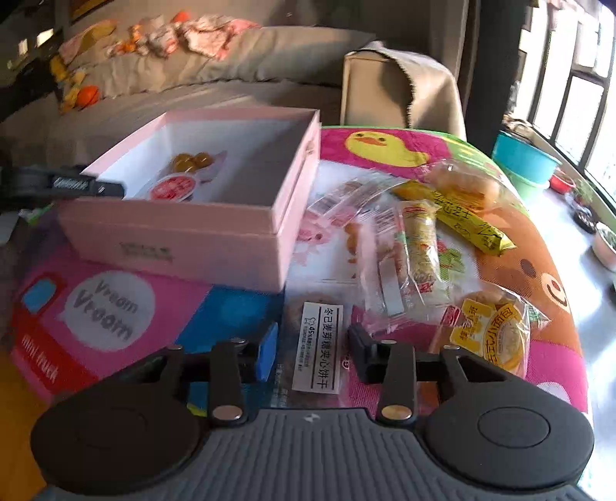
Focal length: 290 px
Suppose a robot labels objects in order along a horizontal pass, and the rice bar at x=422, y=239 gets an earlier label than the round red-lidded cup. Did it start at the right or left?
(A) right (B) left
A
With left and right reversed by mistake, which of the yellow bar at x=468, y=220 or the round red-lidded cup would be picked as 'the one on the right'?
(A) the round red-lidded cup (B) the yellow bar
A
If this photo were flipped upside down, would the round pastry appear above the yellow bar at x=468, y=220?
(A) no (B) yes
B
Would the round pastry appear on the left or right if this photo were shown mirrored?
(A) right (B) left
B
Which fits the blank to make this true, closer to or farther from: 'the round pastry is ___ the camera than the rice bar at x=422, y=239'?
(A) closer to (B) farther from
A
